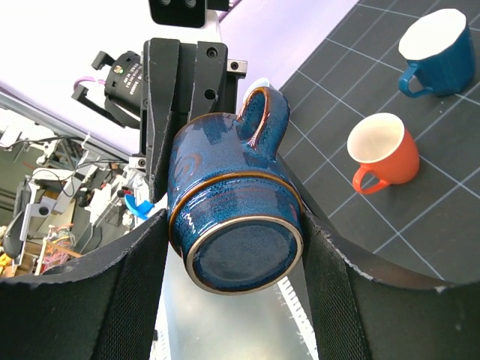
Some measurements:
Pretend the robot grabs the orange mug at (380, 144) and brings it to the navy mug at (235, 210). Does the gripper carry it left or right in the frame?
Left
To drag the navy mug at (235, 210) across to the orange mug at (380, 144), does it go up or down in the image?
Up
Is the navy mug at (235, 210) less than 5 inches wide? Reply YES or NO.
YES
